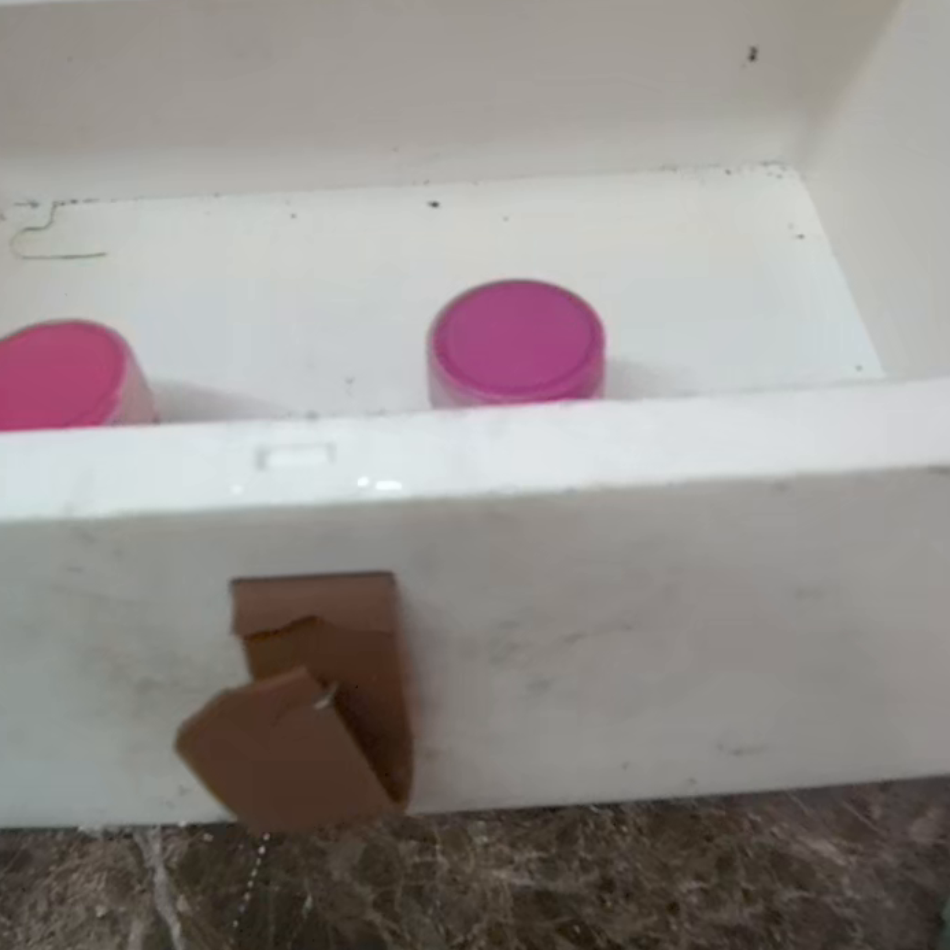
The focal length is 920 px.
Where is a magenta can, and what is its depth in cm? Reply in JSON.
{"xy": [521, 337], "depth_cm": 16.8}
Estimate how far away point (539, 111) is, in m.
0.244
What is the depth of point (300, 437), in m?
0.111
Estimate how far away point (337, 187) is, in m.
0.262
